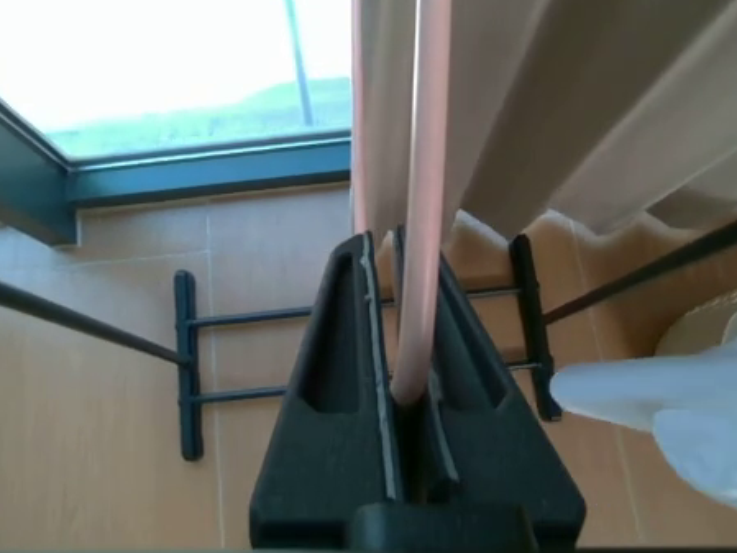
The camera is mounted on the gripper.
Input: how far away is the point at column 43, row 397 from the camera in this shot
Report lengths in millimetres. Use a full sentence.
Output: The z-distance from the camera to the point at column 43, row 397 is 1140 millimetres.
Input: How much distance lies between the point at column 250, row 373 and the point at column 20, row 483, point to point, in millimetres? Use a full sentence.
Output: distance from the point at column 250, row 373 to the point at column 20, row 483 is roughly 537 millimetres
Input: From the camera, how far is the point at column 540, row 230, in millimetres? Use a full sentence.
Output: The point at column 540, row 230 is at a depth of 1233 millimetres.
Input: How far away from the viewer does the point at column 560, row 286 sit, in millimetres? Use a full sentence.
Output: The camera depth at the point at column 560, row 286 is 1195 millimetres.
